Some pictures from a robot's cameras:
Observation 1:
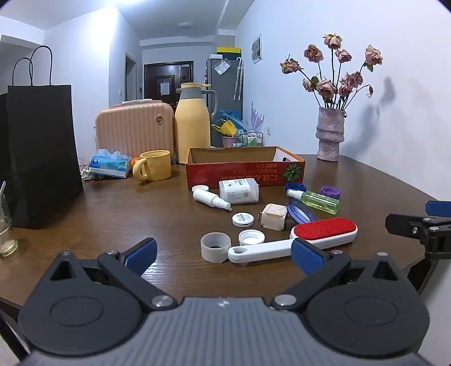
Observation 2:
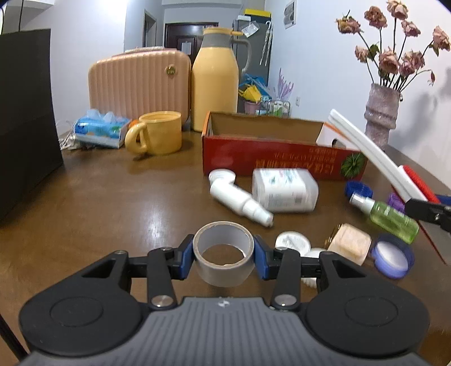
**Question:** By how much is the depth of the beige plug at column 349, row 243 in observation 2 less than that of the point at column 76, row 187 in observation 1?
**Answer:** 0.33 metres

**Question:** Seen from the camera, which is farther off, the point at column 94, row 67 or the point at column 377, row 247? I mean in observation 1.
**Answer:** The point at column 94, row 67

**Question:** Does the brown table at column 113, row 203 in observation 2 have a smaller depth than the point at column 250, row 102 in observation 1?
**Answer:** Yep

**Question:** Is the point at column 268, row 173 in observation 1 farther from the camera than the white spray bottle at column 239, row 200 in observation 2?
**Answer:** Yep

